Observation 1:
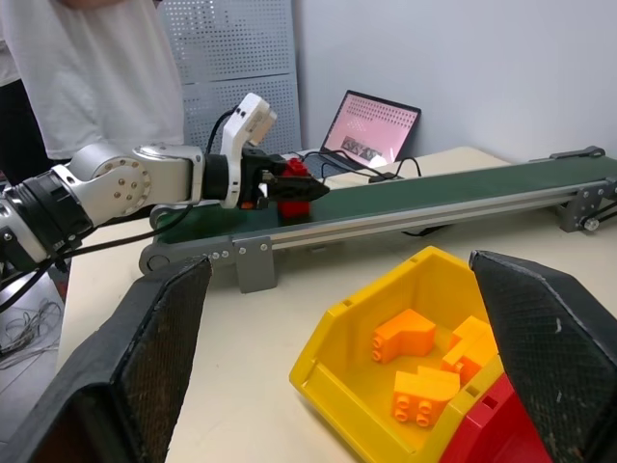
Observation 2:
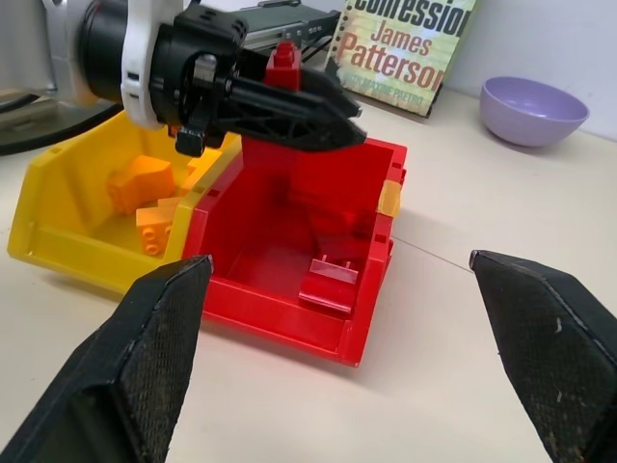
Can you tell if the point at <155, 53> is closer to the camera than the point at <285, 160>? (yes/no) Yes.
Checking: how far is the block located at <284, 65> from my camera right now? Somewhere near 18.4 centimeters.
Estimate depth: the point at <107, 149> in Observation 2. I'd estimate 29.2 centimeters.
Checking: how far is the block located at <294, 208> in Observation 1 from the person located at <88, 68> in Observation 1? ~66.9 centimeters
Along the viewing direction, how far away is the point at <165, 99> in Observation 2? That's 17.2 centimeters.
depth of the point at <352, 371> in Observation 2 Roughly 24.7 centimeters.
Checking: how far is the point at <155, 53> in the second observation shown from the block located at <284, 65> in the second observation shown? Around 5.9 centimeters, point to point.
